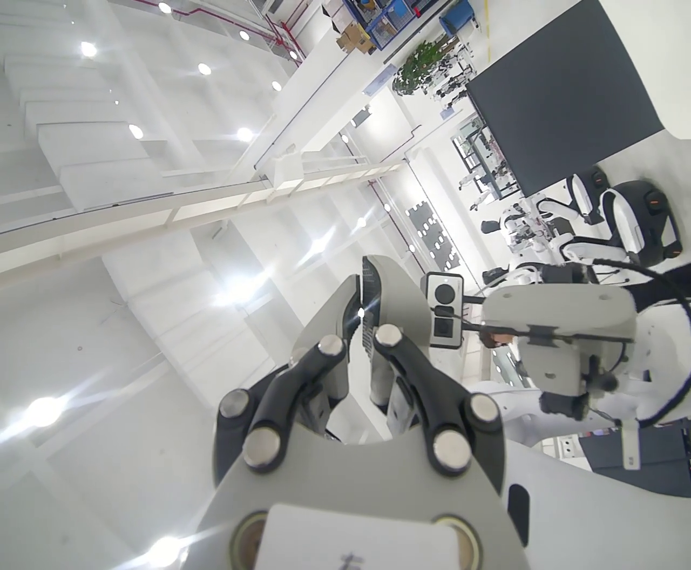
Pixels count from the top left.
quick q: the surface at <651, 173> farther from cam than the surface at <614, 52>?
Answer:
yes
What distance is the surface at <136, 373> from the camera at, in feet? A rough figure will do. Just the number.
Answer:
9
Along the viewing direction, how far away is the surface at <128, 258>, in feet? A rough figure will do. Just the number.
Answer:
9
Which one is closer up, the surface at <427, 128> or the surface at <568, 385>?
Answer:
surface at <568, 385>
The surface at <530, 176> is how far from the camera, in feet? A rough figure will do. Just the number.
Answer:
5
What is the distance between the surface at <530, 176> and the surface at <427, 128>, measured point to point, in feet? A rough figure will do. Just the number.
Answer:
17
